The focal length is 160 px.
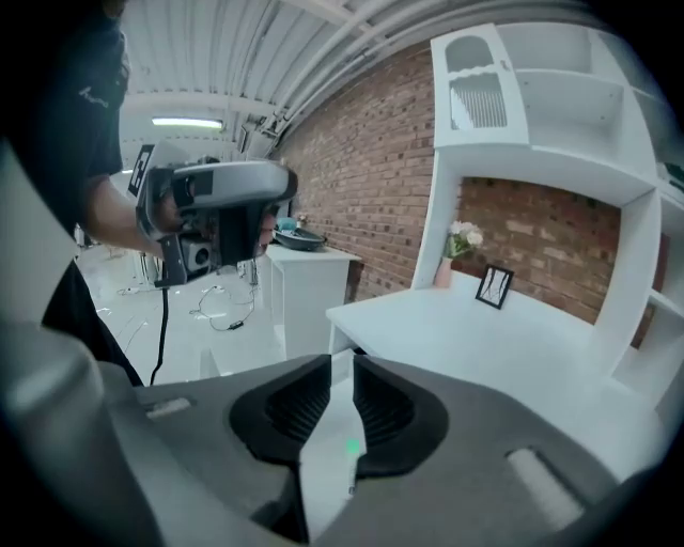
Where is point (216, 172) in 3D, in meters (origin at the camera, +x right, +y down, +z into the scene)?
(-0.088, -0.070, 0.084)

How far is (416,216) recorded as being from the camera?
0.880 metres

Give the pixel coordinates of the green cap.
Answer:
[351, 444]

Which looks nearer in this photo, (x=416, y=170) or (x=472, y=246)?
(x=472, y=246)

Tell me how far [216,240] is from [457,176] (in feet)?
3.025

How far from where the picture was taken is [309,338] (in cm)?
114.6

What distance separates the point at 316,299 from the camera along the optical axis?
107.9 centimetres

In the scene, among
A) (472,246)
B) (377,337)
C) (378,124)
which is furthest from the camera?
(378,124)

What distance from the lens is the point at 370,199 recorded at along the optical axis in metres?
1.150

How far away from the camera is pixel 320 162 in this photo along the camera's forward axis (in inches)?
65.89

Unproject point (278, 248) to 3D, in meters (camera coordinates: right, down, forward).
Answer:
(-0.484, -0.182, 1.149)

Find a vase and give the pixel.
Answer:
(442, 275)

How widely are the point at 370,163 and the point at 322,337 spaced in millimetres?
1410

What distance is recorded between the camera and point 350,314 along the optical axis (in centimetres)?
34.8

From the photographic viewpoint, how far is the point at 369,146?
3.577ft

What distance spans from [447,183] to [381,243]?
61.7 cm

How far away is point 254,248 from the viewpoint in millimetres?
151

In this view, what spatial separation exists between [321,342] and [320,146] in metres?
2.122

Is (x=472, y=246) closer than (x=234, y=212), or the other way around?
(x=234, y=212)
